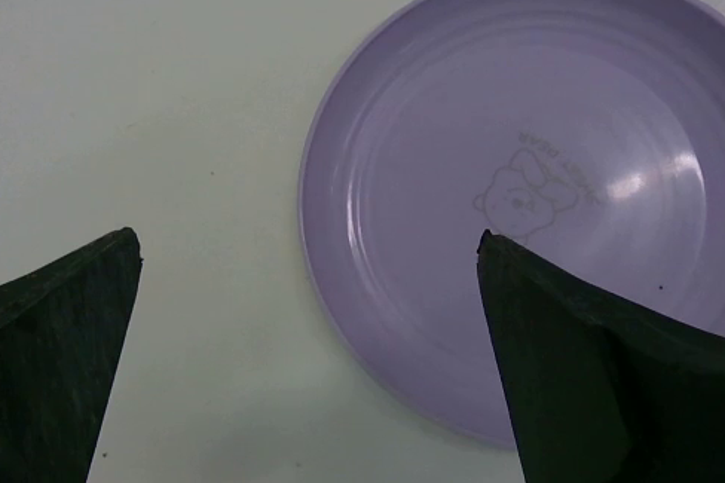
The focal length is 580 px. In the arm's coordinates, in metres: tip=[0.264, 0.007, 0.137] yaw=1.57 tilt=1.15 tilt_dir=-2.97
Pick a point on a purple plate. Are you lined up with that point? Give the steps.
Purple plate: pixel (571, 107)
Where the gripper would land, going straight down: (420, 277)
Offset right in the picture ≈ 0.070 m
Offset up in the picture ≈ 0.069 m
Picture right, in the arm's axes = (cos(yaw), sin(yaw)) = (cos(1.57), sin(1.57)) = (0.001, 1.000)
Picture up, in the arm's axes = (-sin(yaw), cos(yaw)) = (-1.000, 0.001)
Move = offset right × picture right + offset up × picture up = 0.070 × (0.001, 1.000) + 0.069 × (-1.000, 0.001) = (-0.069, 0.070) m
Target = tip + move = (0.264, 0.007) + (-0.069, 0.070) = (0.195, 0.077) m
Distance to move = √((-0.069)² + 0.070²) = 0.098 m
Lined up (within 0.02 m)? 0.098 ≥ 0.02, so no
